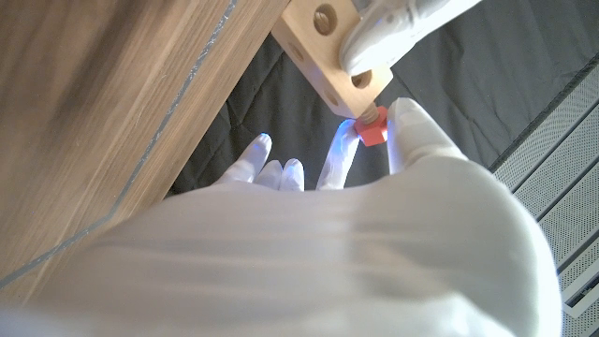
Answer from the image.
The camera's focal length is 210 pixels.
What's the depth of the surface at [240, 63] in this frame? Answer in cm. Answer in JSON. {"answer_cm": 45.8}
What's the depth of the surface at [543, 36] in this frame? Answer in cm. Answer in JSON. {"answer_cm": 61.8}
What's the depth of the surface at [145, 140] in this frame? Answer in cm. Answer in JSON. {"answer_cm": 30.0}
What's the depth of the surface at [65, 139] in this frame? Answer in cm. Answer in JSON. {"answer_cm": 17.5}
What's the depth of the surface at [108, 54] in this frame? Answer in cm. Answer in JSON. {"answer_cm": 16.2}
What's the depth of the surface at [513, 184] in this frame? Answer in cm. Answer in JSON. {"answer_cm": 130.0}
